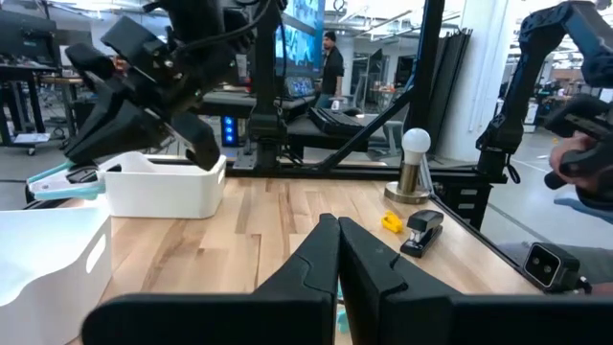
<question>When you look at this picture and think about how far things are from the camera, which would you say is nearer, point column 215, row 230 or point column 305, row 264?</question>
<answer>point column 305, row 264</answer>
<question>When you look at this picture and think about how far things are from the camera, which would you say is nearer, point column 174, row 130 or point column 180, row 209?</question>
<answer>point column 174, row 130</answer>
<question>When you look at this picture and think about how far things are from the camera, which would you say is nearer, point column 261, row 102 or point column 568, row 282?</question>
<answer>point column 568, row 282</answer>
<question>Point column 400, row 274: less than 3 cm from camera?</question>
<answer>no</answer>
